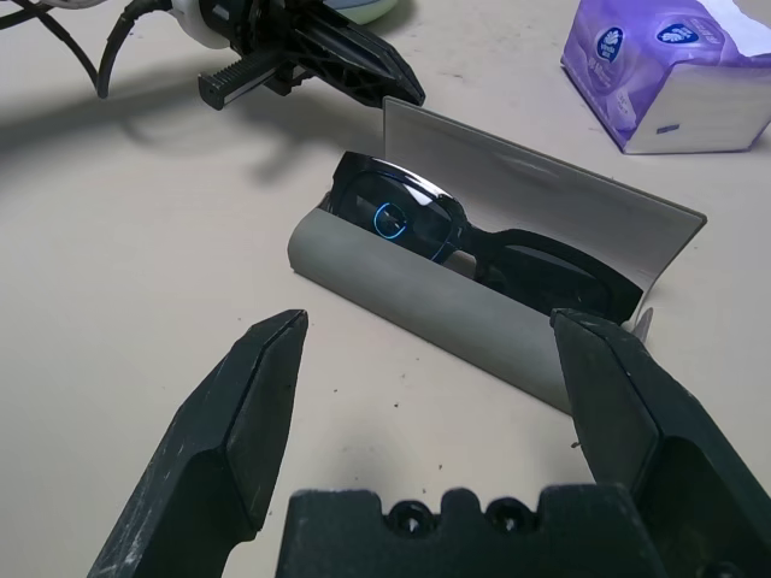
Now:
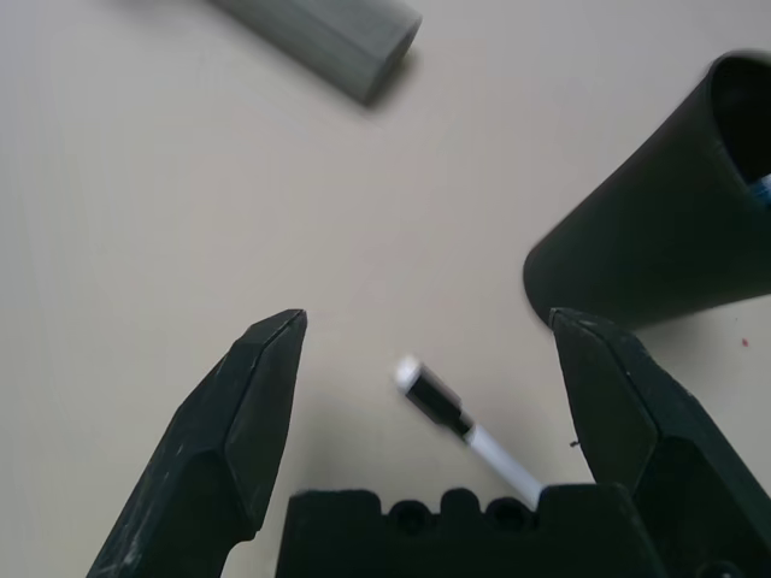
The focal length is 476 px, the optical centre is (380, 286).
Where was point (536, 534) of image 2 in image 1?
on the gripper
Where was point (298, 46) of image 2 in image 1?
[521, 356]
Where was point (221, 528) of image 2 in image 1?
on the gripper
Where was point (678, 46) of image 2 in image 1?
out of view
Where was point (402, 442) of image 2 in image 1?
out of view
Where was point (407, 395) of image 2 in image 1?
out of view
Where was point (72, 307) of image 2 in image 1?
out of view
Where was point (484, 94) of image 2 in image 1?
[755, 363]
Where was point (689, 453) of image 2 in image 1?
on the gripper
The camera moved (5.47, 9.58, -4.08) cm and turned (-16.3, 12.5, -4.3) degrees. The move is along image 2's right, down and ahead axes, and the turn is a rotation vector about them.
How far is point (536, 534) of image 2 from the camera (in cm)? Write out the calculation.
Match in image 1: it moves with the camera, so can't triangulate
Depth by eye ≈ 5.8 cm
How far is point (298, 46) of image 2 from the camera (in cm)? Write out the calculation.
Match in image 1: (521, 356)
Lens distortion: small
With the camera's turn undone = (521, 356) rotated by (16.3, -12.5, 4.3) degrees = (412, 225)
Shift in y = 225 − 46 = 179 px
Pixels from centre = 225 − 286 = -61 px
Depth = (focal length × move down − pixels from centre × move ahead) / shift = (476 × 9.58 − (-61) × (-4.08)) / 179 = (4560.08 − 248.88) / 179 = 4311.2 / 179 = 24.1 cm
